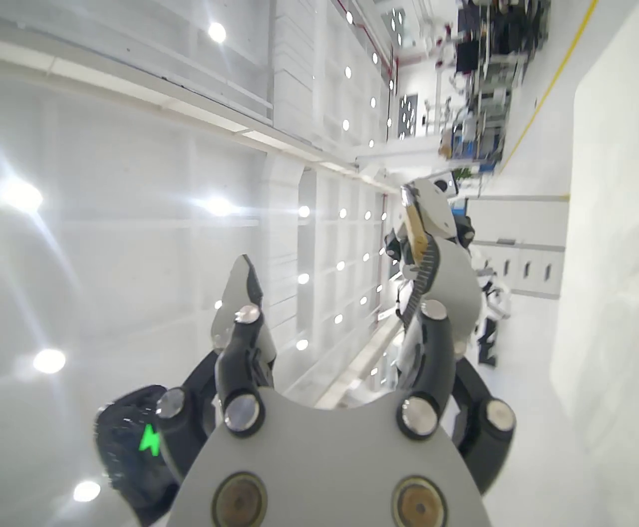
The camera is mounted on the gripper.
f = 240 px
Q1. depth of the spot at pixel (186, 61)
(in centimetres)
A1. 294 centimetres.

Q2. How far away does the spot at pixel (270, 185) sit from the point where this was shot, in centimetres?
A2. 432 centimetres.

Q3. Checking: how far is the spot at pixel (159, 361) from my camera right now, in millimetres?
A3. 3209 millimetres.

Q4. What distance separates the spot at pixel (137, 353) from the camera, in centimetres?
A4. 298 centimetres.

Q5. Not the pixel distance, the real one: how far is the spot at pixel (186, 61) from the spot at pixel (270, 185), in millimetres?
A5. 2066 millimetres.

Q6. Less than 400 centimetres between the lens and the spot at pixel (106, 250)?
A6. Yes.

